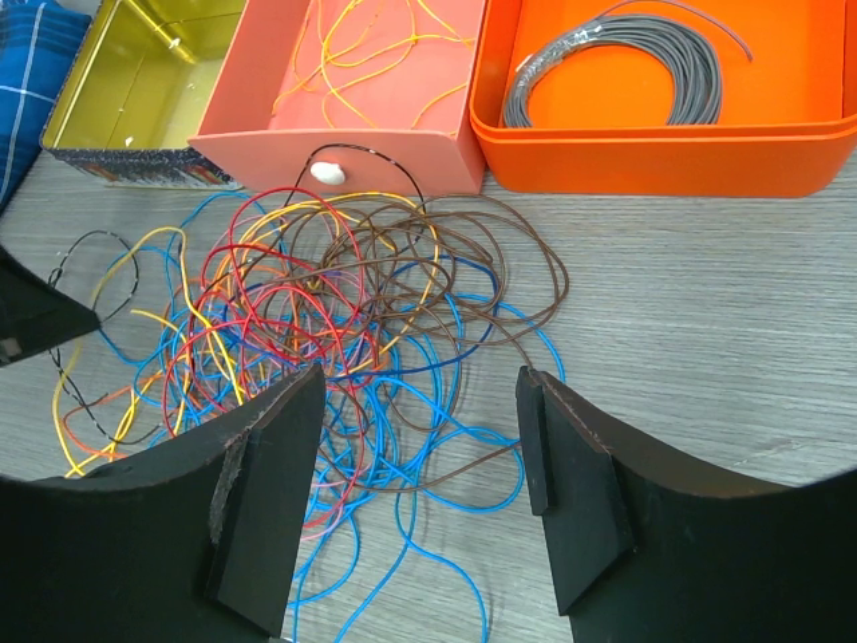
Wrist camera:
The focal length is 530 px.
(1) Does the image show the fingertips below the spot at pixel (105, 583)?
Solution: No
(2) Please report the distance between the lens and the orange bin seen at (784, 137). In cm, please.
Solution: 22.6 cm
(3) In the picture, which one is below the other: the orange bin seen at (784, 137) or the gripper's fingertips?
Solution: The gripper's fingertips
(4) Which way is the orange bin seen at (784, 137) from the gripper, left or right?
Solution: Right
